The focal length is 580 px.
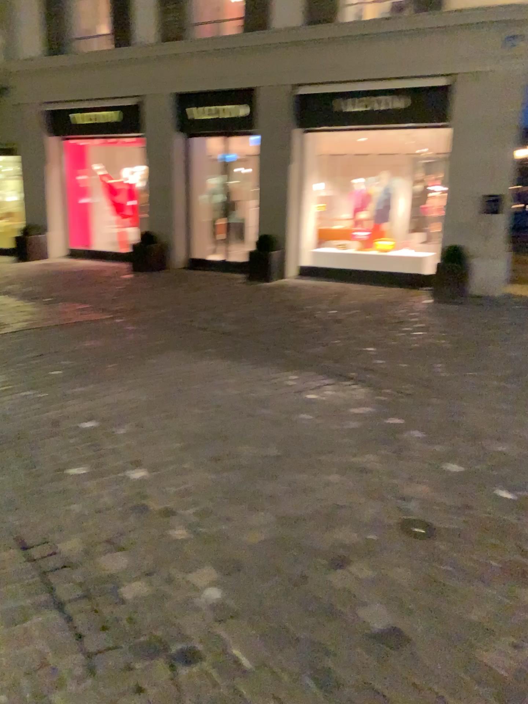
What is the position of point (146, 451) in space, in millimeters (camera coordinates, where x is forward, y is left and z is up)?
(3066, 618, -564)

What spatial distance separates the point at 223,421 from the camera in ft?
11.4

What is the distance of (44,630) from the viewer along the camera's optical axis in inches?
70.9

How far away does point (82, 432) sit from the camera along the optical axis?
3.31m

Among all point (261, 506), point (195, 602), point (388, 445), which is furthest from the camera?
point (388, 445)

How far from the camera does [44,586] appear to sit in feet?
6.59

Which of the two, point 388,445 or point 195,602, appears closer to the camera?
point 195,602

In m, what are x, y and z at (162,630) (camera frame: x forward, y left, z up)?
(1.81, 0.31, -0.89)

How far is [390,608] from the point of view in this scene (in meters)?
1.90

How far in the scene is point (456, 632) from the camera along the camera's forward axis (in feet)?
5.90

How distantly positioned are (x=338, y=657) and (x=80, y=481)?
1.54 meters

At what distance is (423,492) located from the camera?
105 inches

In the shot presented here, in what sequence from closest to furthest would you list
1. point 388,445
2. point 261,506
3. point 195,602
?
point 195,602 < point 261,506 < point 388,445

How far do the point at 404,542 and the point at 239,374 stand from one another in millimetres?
2365

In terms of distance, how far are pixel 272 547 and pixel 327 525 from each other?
0.92 ft

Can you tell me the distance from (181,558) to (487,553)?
45.6 inches

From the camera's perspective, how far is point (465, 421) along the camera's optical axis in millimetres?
3596

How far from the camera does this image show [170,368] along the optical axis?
14.9 ft

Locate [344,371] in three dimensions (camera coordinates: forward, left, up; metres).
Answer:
(4.61, -0.64, -0.21)

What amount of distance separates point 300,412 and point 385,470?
0.88 metres

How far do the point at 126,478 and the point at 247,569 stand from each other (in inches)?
36.4
